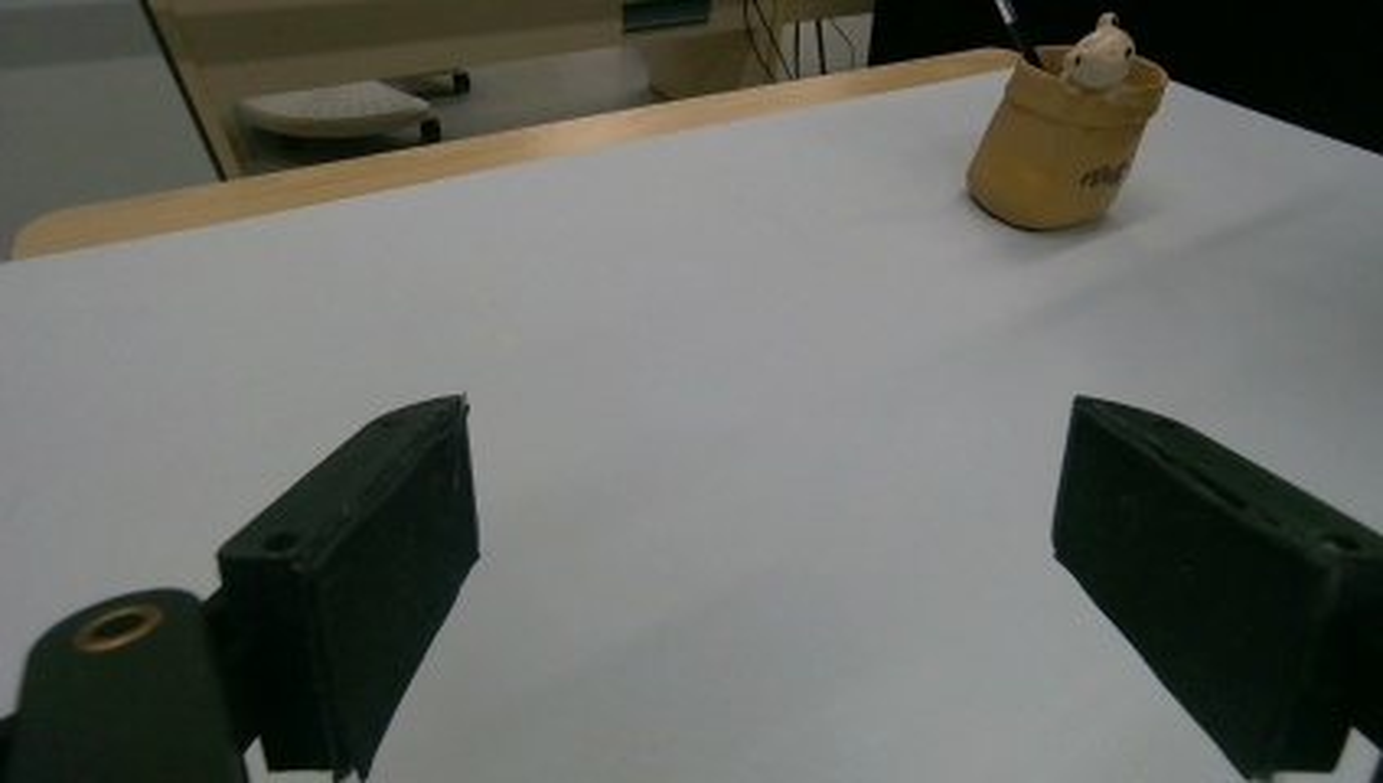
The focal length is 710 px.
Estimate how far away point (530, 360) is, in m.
0.29
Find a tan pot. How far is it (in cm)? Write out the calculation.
Position in the image: (1058, 145)
Endpoints: (998, 104), (1131, 166)
Size in the image = √((1131 - 998)² + (166 - 104)²) = 147 px
Actual size ≈ 7.7 cm
Distance from the camera = focal length × actual size / size in the image = 710 × 7.7 / 147 = 37.2 cm
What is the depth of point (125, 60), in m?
1.09
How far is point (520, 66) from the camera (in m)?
2.25
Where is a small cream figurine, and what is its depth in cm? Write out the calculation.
Position in the image: (1097, 63)
Endpoints: (1075, 46), (1130, 65)
Size in the image = √((1130 - 1075)² + (65 - 46)²) = 58 px
Actual size ≈ 2.6 cm
Distance from the camera = focal length × actual size / size in the image = 710 × 2.6 / 58 = 31.8 cm
